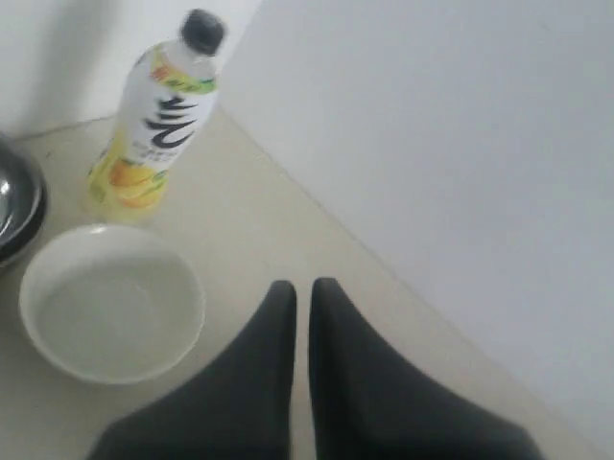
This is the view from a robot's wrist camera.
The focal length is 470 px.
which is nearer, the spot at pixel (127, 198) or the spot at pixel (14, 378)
The spot at pixel (14, 378).
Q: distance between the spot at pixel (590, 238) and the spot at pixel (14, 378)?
60.2 cm.
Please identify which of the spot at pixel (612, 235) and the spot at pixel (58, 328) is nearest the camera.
The spot at pixel (58, 328).
